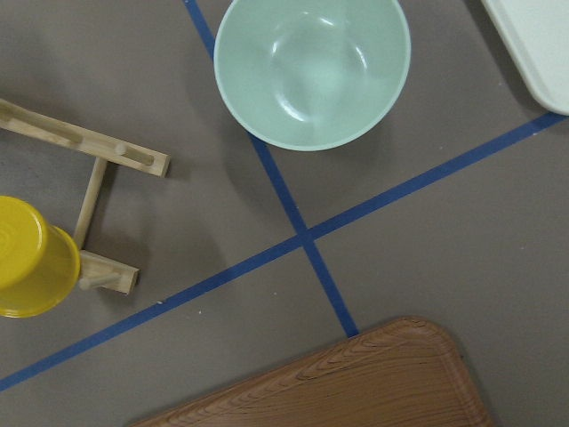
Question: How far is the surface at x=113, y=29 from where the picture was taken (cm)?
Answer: Close to 37 centimetres.

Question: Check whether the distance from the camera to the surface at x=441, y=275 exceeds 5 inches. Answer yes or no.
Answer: Yes

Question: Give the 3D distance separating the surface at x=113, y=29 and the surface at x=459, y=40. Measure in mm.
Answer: ~294 millimetres

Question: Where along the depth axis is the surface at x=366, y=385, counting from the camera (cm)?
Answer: About 31 centimetres from the camera.

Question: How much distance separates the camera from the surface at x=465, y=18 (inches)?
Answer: I'd estimate 13 inches.

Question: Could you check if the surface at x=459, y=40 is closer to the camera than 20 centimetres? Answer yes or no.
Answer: No

